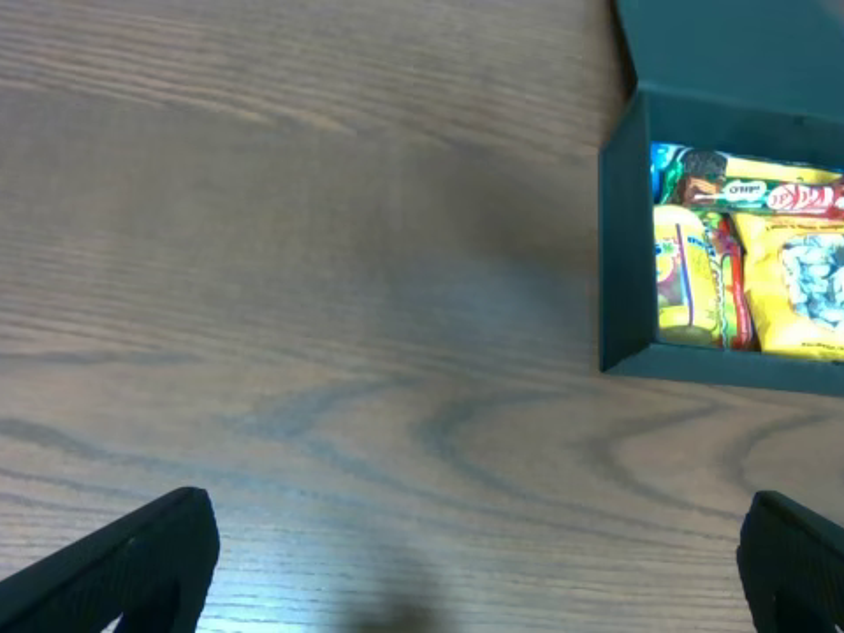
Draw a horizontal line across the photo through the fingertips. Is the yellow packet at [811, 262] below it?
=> No.
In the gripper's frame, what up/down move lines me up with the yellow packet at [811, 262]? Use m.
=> Down: 0.063m.
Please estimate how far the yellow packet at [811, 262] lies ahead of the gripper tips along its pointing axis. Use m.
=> 0.287m.
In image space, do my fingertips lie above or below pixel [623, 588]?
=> Above.
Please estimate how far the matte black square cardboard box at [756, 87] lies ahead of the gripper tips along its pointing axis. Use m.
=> 0.381m.
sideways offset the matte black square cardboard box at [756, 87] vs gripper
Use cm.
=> Right: 20.9cm.
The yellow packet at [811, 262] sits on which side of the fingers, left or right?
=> Right.
